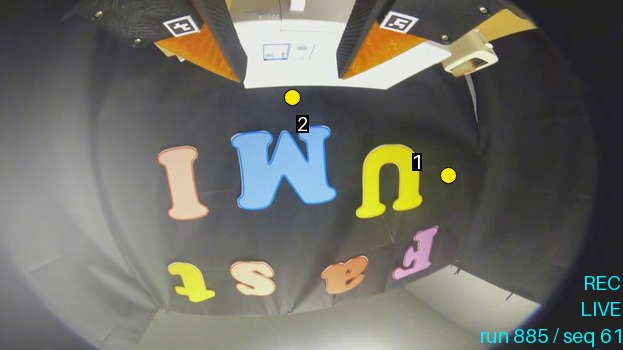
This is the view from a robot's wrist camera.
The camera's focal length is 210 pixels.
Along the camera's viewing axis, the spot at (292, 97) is 63.6 centimetres out.
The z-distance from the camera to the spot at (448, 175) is 84.1 centimetres.
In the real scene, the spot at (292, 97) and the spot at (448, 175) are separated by 80.4 centimetres, point to point.
